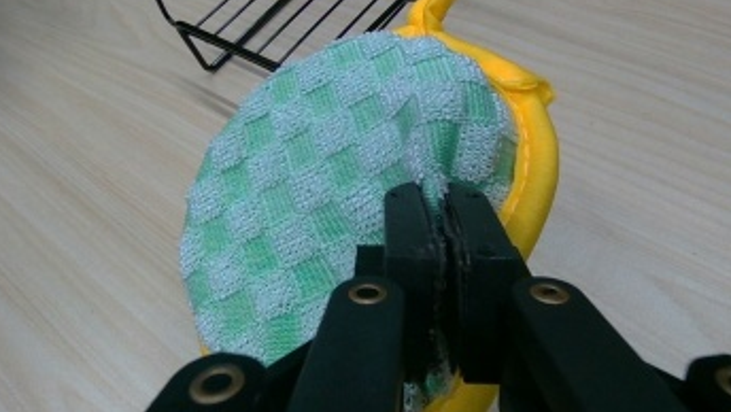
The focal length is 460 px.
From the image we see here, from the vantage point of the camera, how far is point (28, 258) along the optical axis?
0.27m

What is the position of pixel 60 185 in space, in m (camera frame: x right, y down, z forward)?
(-0.186, -0.013, 0.291)

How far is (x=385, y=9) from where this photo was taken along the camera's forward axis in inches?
12.36

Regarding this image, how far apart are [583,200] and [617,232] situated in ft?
0.07

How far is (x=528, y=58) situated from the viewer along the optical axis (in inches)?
10.75

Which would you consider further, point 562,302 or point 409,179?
point 409,179

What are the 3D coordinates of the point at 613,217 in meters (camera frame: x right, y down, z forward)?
(0.120, 0.006, 0.217)

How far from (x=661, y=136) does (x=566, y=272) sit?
9.5 cm

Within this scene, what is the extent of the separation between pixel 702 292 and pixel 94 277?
29.8 centimetres

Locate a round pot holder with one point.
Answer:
(345,194)

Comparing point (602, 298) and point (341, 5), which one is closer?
point (602, 298)

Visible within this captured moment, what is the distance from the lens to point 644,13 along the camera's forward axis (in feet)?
0.90

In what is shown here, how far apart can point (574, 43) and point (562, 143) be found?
0.250ft

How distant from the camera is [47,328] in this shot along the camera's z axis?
9.65 inches

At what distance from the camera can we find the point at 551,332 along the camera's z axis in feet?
0.20

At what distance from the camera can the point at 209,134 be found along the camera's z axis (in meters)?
0.29

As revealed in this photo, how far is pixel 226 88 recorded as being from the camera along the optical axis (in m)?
0.30

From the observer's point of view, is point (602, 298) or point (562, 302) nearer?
point (562, 302)
